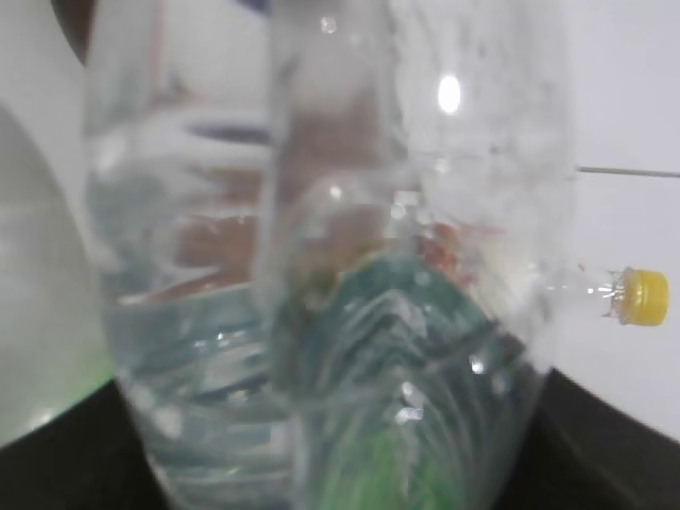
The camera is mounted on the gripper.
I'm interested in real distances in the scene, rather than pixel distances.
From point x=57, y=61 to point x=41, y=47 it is 0.7 cm.
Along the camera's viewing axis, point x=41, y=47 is 15.4 cm out.
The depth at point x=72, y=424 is 7.4 cm.
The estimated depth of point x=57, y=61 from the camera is 16.0 cm.
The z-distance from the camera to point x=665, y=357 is 33.5 cm.
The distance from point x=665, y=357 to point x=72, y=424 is 36.1 cm.
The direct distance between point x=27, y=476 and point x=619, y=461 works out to 7.0 cm.
